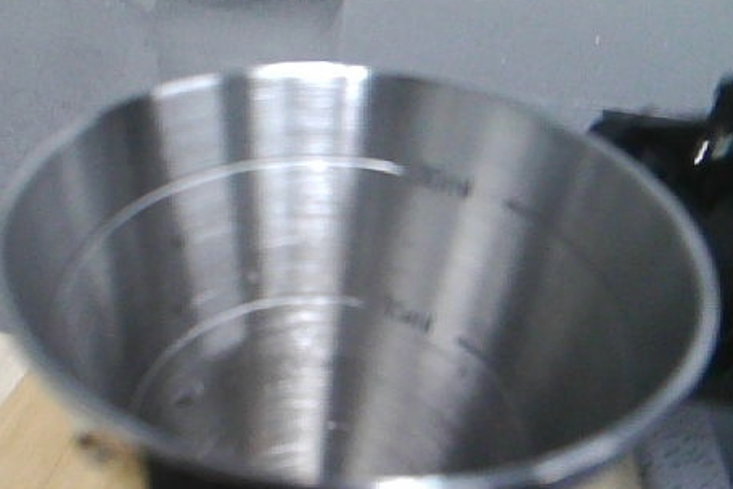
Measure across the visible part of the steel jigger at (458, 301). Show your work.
Actual span ≈ 6.5 cm
Endpoints: (3, 222), (713, 346)
Span in the image = √((713 − 3)² + (346 − 222)²) = 721 px
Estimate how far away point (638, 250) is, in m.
0.088
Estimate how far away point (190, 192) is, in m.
0.106
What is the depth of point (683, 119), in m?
0.269
